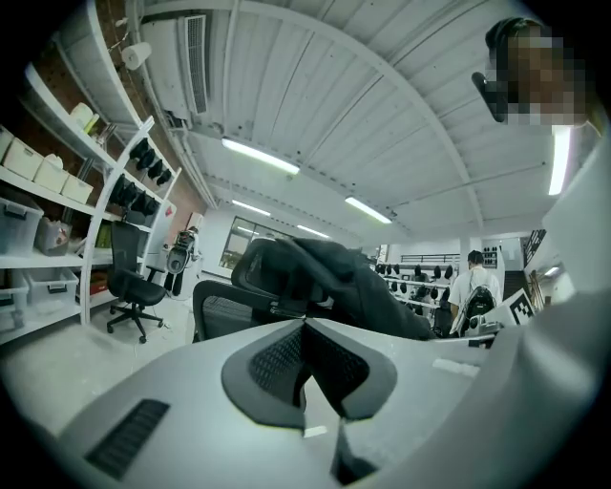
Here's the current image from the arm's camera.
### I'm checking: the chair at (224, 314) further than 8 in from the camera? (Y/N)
Y

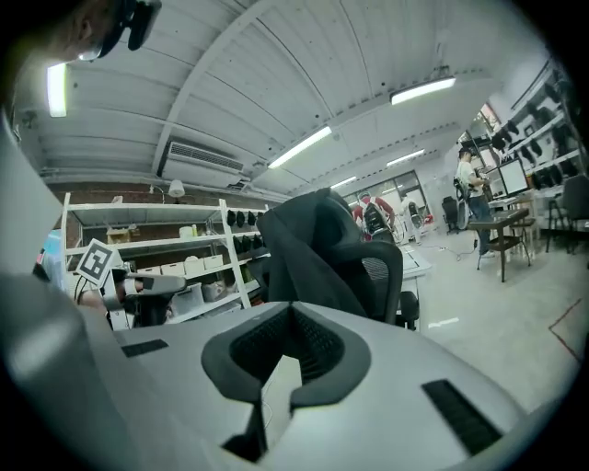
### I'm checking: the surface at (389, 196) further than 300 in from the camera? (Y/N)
N

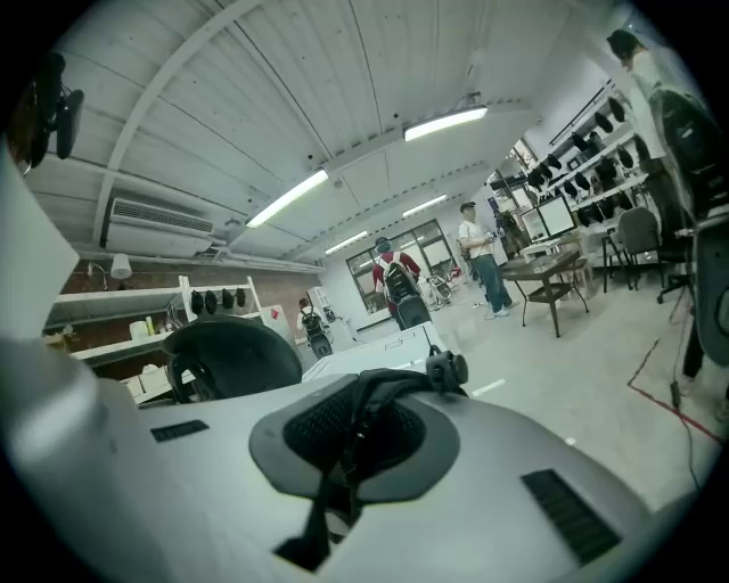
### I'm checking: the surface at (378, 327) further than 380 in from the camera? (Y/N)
N

